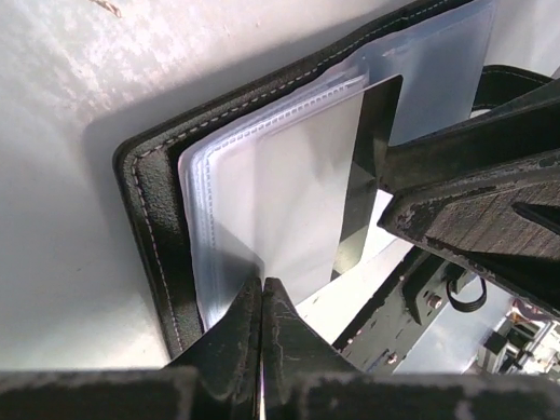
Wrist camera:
Work out how far the grey-silver card at (292, 203) is from the spot at (290, 260). (in inches) Digits only.

1

Length of the straight line joining the spot at (138, 351) and the spot at (447, 78), in inches? Digits only.

5

Estimate the real-world distance between the spot at (437, 187) and the spot at (59, 21). (in inches) Digits only.

4

Between the grey-silver card at (292, 203) and the spot at (447, 78), which is at greater depth?

spot at (447, 78)

Which object has the greater depth, the spot at (290, 260) or the spot at (59, 21)?

spot at (290, 260)

Compute the depth of the spot at (138, 351) in camera coordinates. (in inches) Digits only.

5

In this picture, how far from the camera is the spot at (437, 187), in inches? Digits only.

5

Find the distance between the spot at (234, 270) and the camera. (in inches) Digits only.

5

